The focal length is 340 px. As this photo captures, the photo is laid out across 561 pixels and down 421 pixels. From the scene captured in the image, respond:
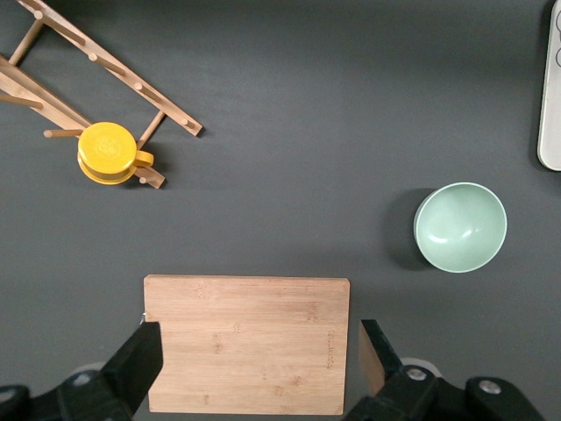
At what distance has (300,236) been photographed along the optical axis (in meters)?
0.550

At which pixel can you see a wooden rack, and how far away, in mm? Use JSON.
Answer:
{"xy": [107, 65], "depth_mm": 424}

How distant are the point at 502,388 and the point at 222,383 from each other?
1.820ft

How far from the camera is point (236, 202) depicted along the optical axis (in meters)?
0.542

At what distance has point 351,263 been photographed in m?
0.556

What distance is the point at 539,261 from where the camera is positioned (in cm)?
55.9

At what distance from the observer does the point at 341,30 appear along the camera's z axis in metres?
0.512

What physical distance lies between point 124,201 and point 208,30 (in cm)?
29.5

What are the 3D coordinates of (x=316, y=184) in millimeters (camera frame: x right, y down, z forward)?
(52, -47, 540)

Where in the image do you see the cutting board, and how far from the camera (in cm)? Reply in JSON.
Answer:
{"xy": [246, 342], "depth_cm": 55.9}

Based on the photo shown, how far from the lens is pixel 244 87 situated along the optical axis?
521 mm

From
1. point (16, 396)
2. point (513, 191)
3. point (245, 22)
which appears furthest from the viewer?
point (513, 191)

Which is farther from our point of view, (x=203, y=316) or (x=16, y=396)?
(x=203, y=316)

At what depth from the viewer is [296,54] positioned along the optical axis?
1.691ft

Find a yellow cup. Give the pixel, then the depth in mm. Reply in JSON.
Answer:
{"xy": [110, 154], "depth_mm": 427}

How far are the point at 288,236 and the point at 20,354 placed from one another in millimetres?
497

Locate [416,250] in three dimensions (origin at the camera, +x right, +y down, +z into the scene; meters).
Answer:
(0.219, 0.059, 0.555)

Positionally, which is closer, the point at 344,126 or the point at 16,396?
the point at 16,396

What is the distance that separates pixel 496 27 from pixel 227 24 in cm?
40.9

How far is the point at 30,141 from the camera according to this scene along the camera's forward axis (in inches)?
20.76
